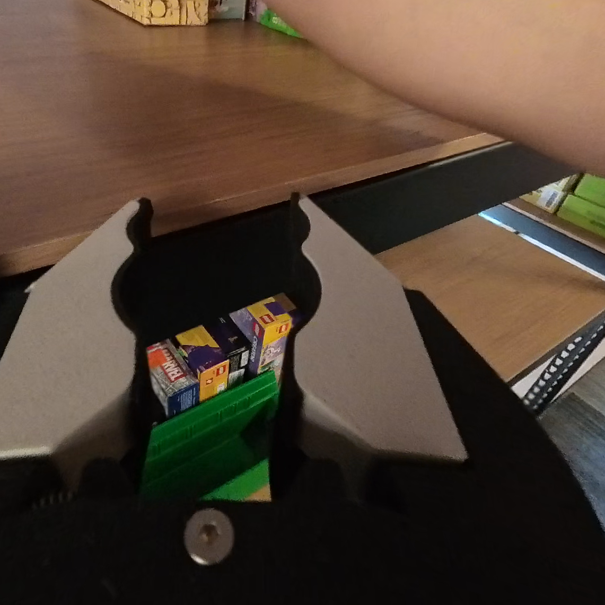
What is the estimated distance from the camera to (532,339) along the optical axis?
94.7 cm

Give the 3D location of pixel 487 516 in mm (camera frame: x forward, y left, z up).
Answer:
(66, -22, -26)

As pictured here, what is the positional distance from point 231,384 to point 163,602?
1.951 feet

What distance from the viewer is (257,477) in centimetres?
56.4

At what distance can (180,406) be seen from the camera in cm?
55.1

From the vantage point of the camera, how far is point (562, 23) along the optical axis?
0.177m

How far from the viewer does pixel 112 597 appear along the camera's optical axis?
4.8 centimetres

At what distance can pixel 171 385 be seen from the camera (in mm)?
533

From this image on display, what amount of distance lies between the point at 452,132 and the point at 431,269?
82.8 centimetres

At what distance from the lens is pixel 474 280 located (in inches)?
41.51

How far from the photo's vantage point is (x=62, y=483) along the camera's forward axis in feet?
0.211

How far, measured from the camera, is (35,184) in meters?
0.146

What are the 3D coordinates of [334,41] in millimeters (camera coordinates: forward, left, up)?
(226, -17, 148)

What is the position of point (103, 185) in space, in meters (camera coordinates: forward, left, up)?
(0.155, 0.081, 0.048)
